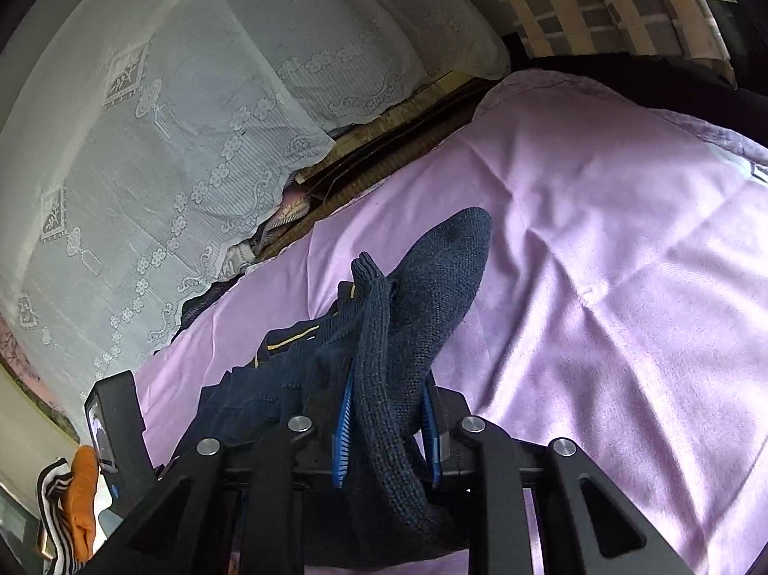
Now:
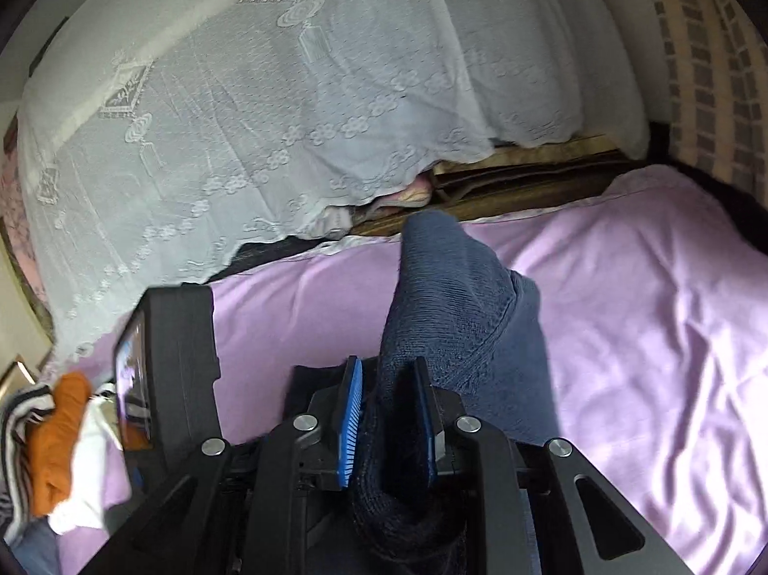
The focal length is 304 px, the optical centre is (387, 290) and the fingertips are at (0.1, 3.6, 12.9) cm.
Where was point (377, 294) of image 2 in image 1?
[256, 310]
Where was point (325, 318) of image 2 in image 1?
[231, 342]
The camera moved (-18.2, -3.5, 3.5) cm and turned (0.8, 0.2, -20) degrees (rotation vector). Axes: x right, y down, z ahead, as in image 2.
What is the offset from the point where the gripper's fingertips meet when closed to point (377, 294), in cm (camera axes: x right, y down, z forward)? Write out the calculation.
Match in image 1: (256, 310)
Lens distortion: too large to triangulate
Estimated depth ≈ 38.4 cm
Right of the camera = (x − centre x) × depth ÷ focal length = (377 − 387) × 38.4 ÷ 304 = -1.3 cm
Down from the camera = (y − centre y) × depth ÷ focal length = (294 − 290) × 38.4 ÷ 304 = 0.5 cm
From the fingertips = (right, down, depth) − fingertips = (-1.3, 0.5, 38.4) − (0.1, 3.6, 12.9) = (-1.4, -3.1, 25.5) cm
Between the fingers? no
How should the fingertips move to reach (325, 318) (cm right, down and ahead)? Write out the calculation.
Match in image 1: (231, 342)
Lens distortion: too large to triangulate
Estimated depth ≈ 38.3 cm
Right of the camera = (x − centre x) × depth ÷ focal length = (325 − 387) × 38.3 ÷ 304 = -7.8 cm
Down from the camera = (y − centre y) × depth ÷ focal length = (318 − 290) × 38.3 ÷ 304 = 3.5 cm
From the fingertips = (right, down, depth) − fingertips = (-7.8, 3.5, 38.3) − (0.1, 3.6, 12.9) = (-7.9, -0.1, 25.4) cm
Between the fingers? no
